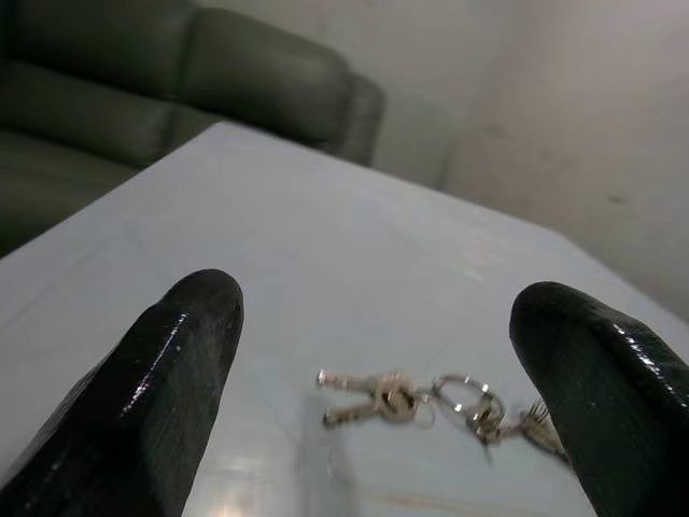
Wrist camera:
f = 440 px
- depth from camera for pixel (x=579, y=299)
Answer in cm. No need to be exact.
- approximately 9 centimeters
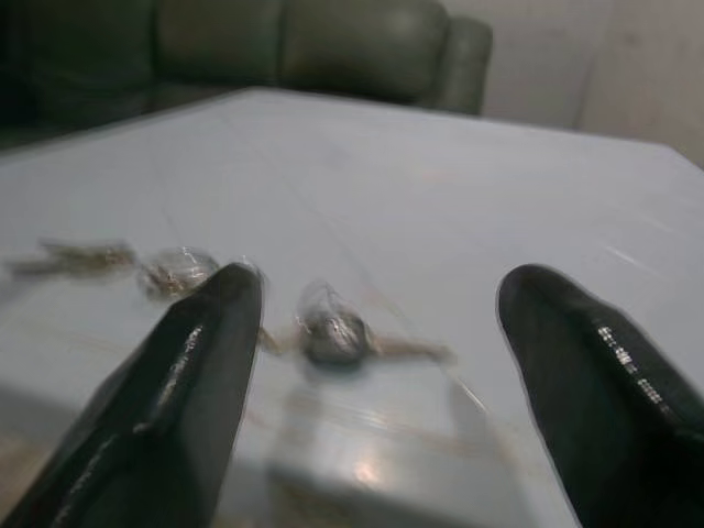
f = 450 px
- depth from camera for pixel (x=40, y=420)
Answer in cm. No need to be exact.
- approximately 19 centimeters
